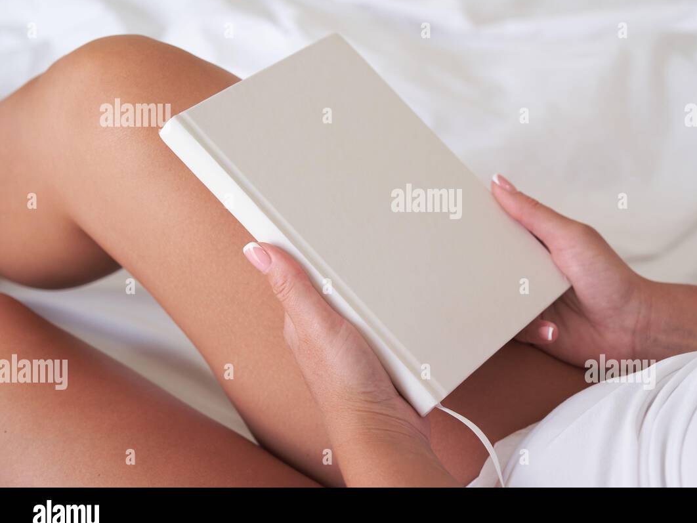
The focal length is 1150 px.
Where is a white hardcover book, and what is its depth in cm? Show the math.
Location: (372, 212)
Edge pixels: (232, 86), (508, 338)
Size in the image = √((508 − 232)² + (338 − 86)²) = 374 px
Physical size ≈ 20.0 cm
Distance = focal length × physical size / size in the image = 1150 × 20.0 / 374 = 61.5 cm
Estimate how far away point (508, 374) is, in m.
0.665
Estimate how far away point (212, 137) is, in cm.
58.5
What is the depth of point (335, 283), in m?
0.579
